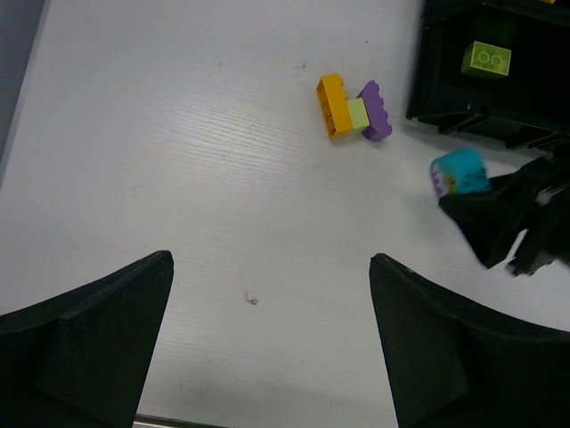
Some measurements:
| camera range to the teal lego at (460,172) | 31 cm. |
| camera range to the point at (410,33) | 42 cm. |
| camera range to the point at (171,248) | 38 cm. |
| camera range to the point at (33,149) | 37 cm. |
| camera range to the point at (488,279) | 41 cm. |
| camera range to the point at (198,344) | 37 cm. |
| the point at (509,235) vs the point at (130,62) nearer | The point at (509,235). |
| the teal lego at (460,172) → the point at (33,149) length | 43 cm. |
